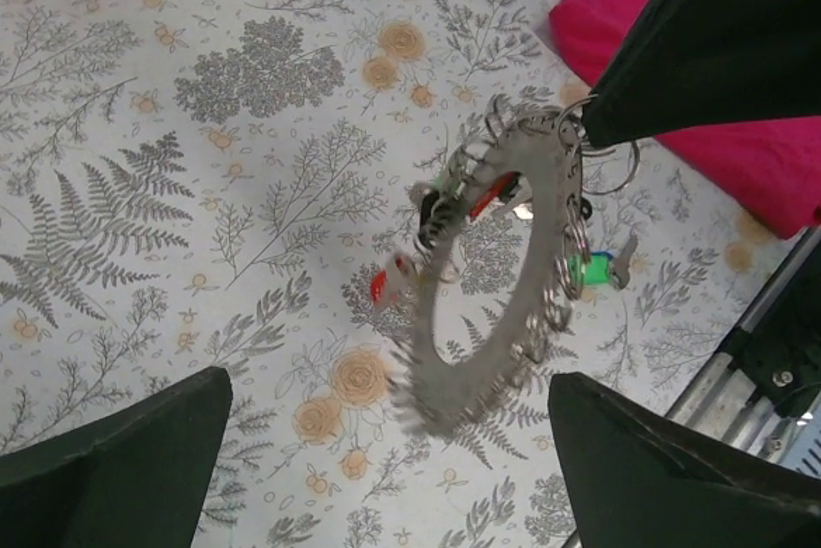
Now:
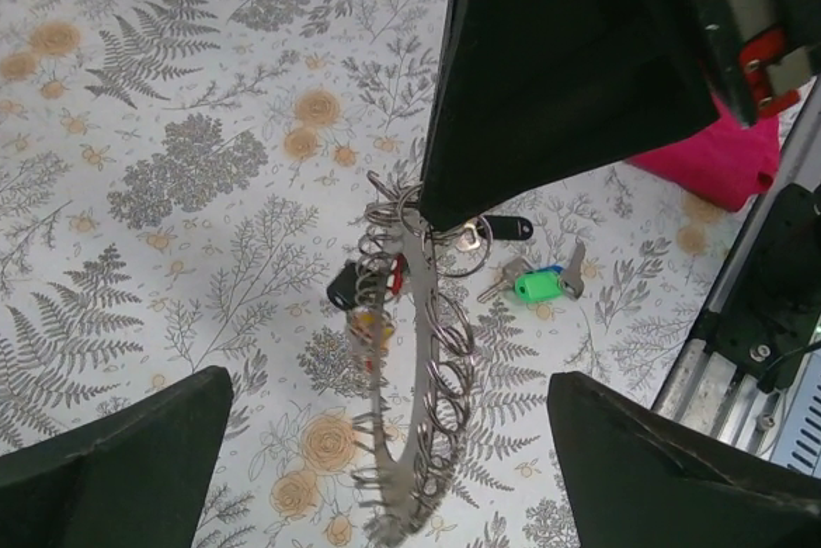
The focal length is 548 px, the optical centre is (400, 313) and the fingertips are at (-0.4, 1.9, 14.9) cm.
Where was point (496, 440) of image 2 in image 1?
[519, 408]
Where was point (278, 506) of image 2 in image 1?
[299, 429]
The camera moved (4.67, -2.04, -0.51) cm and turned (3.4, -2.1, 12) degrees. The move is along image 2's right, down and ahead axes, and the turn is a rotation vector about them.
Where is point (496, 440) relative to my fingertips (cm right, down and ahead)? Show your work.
Match in image 1: (519, 408)
Lens distortion: small
With the camera's turn undone = (519, 408) rotated by (-3.4, 2.1, -12) degrees = (562, 413)
Shift in x = 562 - 496 = 66 px
Pixels from centre = 562 - 400 = 162 px
Depth = (focal length × move right - pixels from centre × move ahead) / shift = (548 × 4.67 - 162 × (-0.51)) / 66 = (2559.16 - (-82.62)) / 66 = 2641.78 / 66 = 40.0 cm
Right of the camera = (x - centre x) × depth / focal length = (496 - 400) × 40.0 / 548 = 7.0 cm
Down from the camera = (y - centre y) × depth / focal length = (440 - 313) × 40.0 / 548 = 9.3 cm
From the fingertips = (right, down, depth) - fingertips = (7.0, 9.3, 40.0) - (-0.4, 1.9, 14.9) = (7.4, 7.4, 25.1) cm
Between the fingers? no
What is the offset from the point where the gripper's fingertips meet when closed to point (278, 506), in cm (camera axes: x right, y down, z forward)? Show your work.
Match in image 1: (299, 429)
Lens distortion: small
With the camera's turn undone = (299, 429) rotated by (-3.4, 2.1, -12) degrees = (348, 479)
Shift in x = 348 - 278 = 70 px
Pixels from centre = 348 - 400 = -52 px
Depth = (focal length × move right - pixels from centre × move ahead) / shift = (548 × 4.67 - (-52) × (-0.51)) / 70 = (2559.16 - 26.52) / 70 = 2532.64 / 70 = 36.2 cm
Right of the camera = (x - centre x) × depth / focal length = (278 - 400) × 36.2 / 548 = -8.1 cm
Down from the camera = (y - centre y) × depth / focal length = (506 - 313) × 36.2 / 548 = 12.7 cm
From the fingertips = (right, down, depth) - fingertips = (-8.1, 12.7, 36.2) - (-0.4, 1.9, 14.9) = (-7.7, 10.8, 21.3) cm
Between the fingers? no
